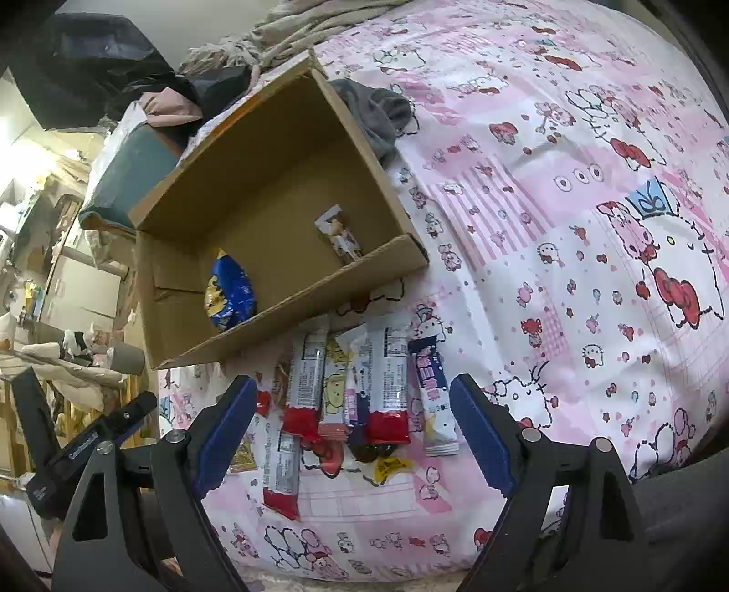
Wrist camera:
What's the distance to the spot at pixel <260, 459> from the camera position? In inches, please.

9.6in.

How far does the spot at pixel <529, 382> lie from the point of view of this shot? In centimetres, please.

Maybe 16.3cm.

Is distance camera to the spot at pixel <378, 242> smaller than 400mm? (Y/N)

Y

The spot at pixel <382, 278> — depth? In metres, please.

Depth: 0.215m.

